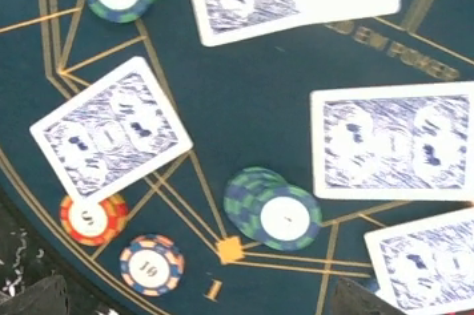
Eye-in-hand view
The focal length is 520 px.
With the camera held level facing north, which way from centre lies the card at column 117, row 130, east or west? -> west
Would you need to subtract from the card at column 117, row 130's x-coordinate to reach the centre's x? -> no
